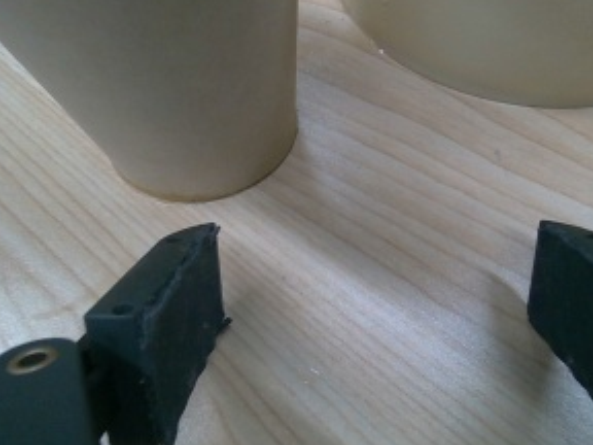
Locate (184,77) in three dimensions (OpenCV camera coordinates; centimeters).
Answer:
(-2.0, -2.7, 8.4)

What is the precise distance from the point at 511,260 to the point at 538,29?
0.198 feet

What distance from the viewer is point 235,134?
104 mm

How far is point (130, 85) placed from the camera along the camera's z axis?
8.4cm

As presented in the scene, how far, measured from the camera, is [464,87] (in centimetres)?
13.3

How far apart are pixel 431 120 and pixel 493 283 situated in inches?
2.07

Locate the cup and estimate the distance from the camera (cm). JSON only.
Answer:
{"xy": [180, 77], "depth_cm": 8.4}

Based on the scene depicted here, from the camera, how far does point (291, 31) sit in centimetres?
9.9

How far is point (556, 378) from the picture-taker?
0.09 metres

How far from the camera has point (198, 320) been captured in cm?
8.0

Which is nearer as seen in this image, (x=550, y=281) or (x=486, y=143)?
(x=550, y=281)

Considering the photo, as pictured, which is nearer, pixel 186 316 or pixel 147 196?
pixel 186 316

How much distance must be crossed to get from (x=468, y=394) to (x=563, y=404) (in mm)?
20

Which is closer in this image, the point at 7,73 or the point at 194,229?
the point at 194,229

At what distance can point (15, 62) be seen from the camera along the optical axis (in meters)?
0.15

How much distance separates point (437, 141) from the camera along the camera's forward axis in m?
0.13

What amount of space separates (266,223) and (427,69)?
0.07 metres

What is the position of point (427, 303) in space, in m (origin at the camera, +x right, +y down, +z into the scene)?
(0.031, 0.019, 0.104)
